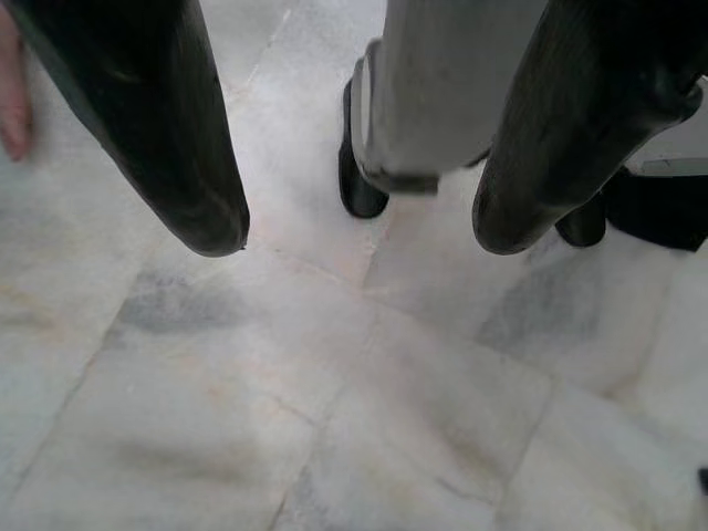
the point at (582, 284) distance from the floor @ (278, 420)	46.1 cm.
the floor @ (278, 420) camera depth	58.3 cm.
the point at (443, 500) camera depth	60.2 cm.
the point at (245, 405) camera distance	57.9 cm.
